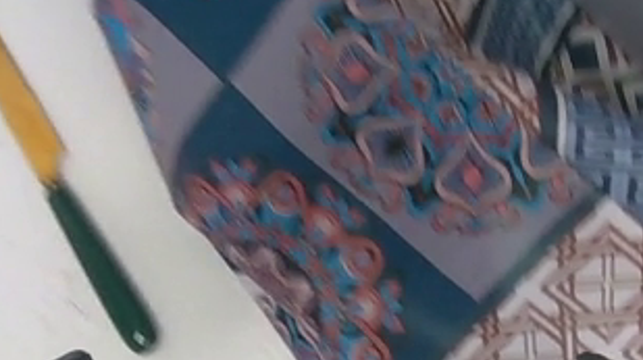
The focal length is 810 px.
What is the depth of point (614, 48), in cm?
32.6
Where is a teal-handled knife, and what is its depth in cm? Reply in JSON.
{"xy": [21, 111], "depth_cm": 35.6}
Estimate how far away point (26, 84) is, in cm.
35.5
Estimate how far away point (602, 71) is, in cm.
33.0
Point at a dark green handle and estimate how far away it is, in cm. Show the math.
Position in the image: (119, 298)
Endpoints: (54, 185), (149, 348)
Span in the image = sqrt((149 - 54)**2 + (348 - 185)**2) = 189 px
Physical span ~ 8.3 cm
Depth = focal length * physical span / span in the image = 810 * 8.3 / 189 = 35.6 cm
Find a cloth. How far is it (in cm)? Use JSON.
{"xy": [452, 190], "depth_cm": 26.8}
